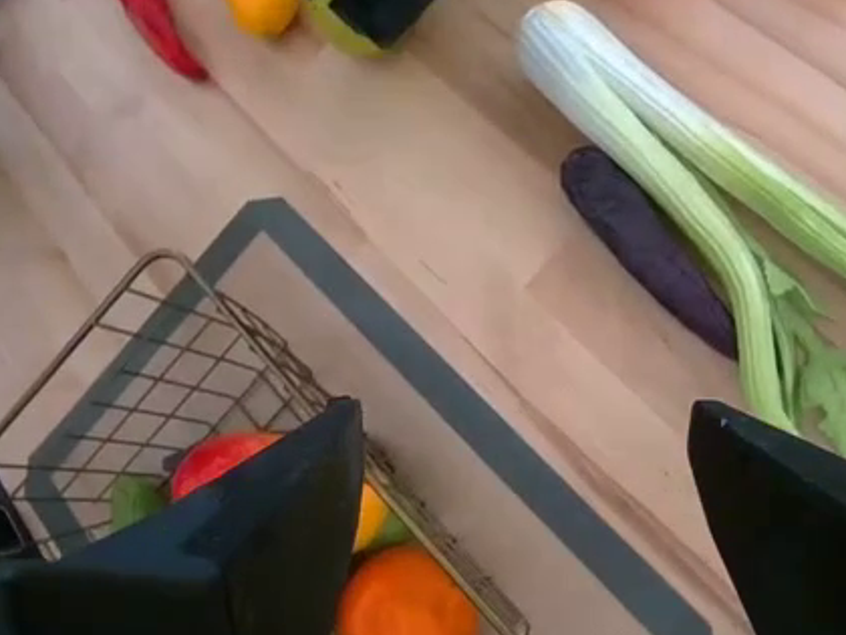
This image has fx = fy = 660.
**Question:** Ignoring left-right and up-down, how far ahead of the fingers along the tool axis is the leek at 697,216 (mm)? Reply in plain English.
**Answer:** 250 millimetres along the approach axis.

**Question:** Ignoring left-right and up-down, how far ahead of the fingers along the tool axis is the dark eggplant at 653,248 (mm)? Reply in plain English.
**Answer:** 253 millimetres along the approach axis.

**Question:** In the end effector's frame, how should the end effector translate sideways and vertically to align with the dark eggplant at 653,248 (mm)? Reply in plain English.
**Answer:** The gripper should go 86 millimetres to the right and 37 millimetres down.

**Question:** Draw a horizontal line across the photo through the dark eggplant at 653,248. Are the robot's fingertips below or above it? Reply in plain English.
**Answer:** In the photo, the robot's fingertips are below the dark eggplant at 653,248.

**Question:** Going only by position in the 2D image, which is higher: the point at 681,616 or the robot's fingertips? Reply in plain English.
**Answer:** In the 2D image, the robot's fingertips appear higher than the point at 681,616.

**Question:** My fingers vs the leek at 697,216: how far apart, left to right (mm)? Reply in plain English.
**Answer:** 107 millimetres to the right.

